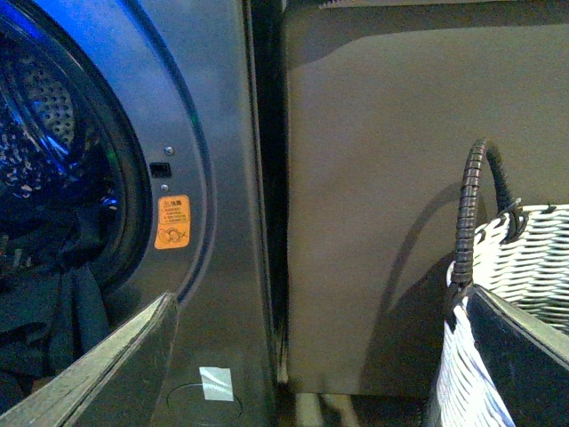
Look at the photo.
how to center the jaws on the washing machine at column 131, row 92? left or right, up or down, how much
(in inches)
About 5.3 inches left and 0.5 inches up.
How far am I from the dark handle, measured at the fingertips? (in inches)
6.2 inches from the fingertips.
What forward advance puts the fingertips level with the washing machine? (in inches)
Approx. 8.8 inches.
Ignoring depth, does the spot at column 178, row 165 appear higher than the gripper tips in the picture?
Yes.
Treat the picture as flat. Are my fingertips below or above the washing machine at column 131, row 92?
The fingertips appear below the washing machine at column 131, row 92 in the picture.
